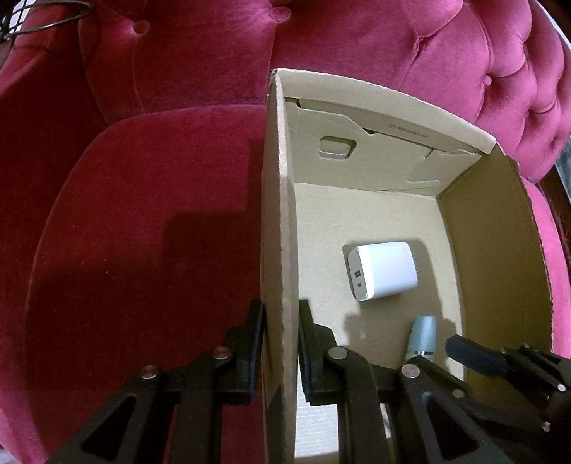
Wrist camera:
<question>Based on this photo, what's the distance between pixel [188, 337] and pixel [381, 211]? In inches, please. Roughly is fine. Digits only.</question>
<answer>8</answer>
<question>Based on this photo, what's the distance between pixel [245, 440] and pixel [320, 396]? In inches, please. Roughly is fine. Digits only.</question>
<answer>5</answer>
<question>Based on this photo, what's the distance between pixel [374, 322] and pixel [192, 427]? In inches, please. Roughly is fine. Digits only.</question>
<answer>7</answer>
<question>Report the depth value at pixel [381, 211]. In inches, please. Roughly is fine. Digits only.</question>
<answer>9</answer>
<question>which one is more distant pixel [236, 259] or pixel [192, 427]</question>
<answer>pixel [236, 259]</answer>
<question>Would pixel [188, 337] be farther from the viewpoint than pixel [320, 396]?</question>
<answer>yes</answer>
